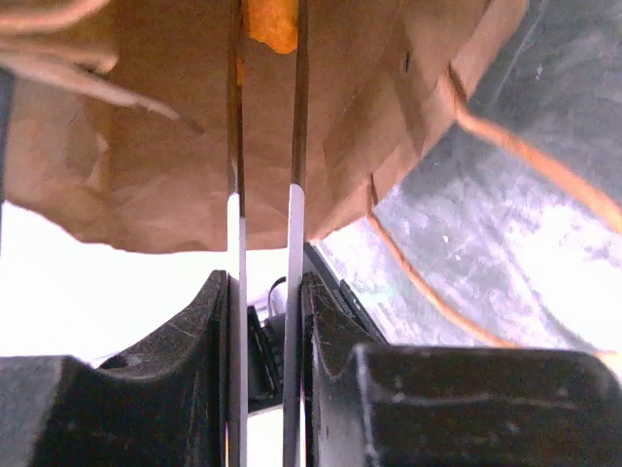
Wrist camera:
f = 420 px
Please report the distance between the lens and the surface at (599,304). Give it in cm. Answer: Roughly 14.0cm.
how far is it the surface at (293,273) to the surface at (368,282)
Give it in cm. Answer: Looks like 18.9cm.
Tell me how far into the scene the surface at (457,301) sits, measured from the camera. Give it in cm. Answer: Approximately 21.3cm.
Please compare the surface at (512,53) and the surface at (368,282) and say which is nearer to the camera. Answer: It looks like the surface at (512,53) is nearer.
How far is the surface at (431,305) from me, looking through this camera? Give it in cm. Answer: It's about 23.7cm away.
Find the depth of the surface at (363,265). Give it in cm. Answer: Maybe 31.2cm.
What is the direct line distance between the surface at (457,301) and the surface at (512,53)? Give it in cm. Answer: About 11.7cm, straight-line.
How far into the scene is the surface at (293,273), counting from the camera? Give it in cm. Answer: It's about 13.0cm away.
